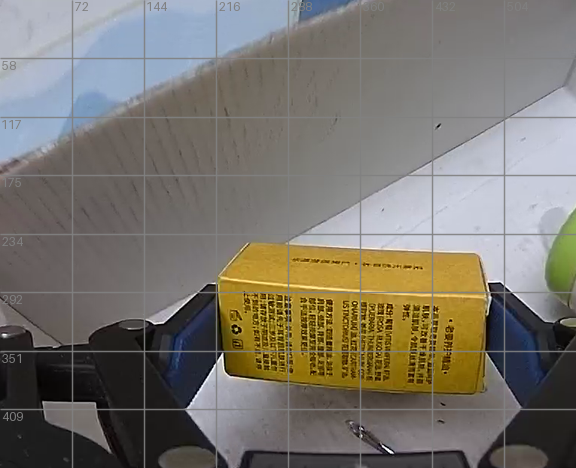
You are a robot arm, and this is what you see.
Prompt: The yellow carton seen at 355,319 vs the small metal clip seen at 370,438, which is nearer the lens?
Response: the yellow carton

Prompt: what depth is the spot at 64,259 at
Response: 17.0 cm

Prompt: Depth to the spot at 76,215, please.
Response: 15.9 cm

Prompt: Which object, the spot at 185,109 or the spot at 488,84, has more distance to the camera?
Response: the spot at 488,84

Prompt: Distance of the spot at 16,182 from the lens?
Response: 13.7 cm

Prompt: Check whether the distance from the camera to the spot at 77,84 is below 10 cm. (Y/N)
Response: N

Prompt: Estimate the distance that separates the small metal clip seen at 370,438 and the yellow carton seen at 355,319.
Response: 9.2 cm

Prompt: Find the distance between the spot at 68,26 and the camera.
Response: 32.0 cm

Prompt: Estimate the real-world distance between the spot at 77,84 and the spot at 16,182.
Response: 18.0 cm

